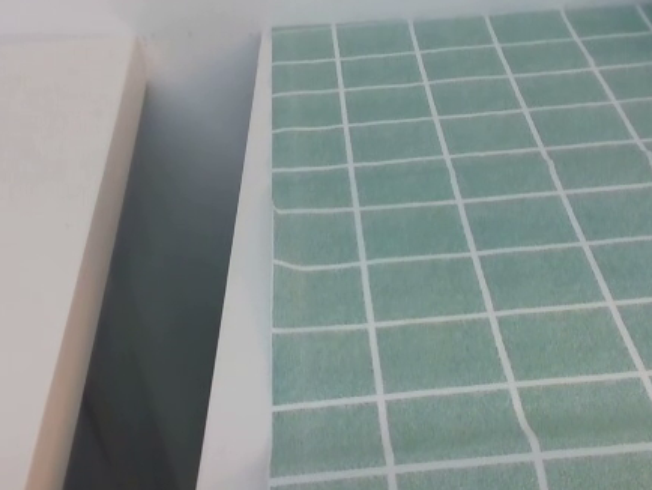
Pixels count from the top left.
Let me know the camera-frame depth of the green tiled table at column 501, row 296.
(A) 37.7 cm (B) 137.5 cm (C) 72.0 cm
(A)
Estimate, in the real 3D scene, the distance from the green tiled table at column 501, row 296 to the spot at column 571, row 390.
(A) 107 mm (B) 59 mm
(B)
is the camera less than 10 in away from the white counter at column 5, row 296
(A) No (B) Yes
(A)
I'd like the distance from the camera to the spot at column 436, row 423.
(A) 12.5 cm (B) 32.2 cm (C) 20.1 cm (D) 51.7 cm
(B)
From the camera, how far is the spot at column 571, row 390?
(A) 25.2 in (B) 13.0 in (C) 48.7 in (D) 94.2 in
(B)
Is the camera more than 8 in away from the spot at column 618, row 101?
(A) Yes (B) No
(A)
